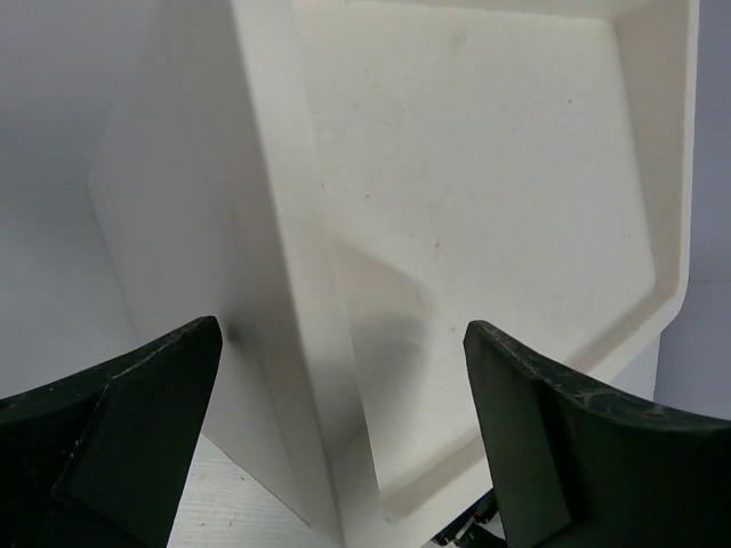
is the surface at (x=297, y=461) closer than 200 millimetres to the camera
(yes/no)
Yes

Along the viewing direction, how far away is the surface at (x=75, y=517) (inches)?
3.0 inches

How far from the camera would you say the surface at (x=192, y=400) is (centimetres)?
12.7 centimetres

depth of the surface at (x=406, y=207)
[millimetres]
157 millimetres

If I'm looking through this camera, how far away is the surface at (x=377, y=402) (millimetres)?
149 millimetres

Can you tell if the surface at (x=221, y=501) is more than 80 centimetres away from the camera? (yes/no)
No

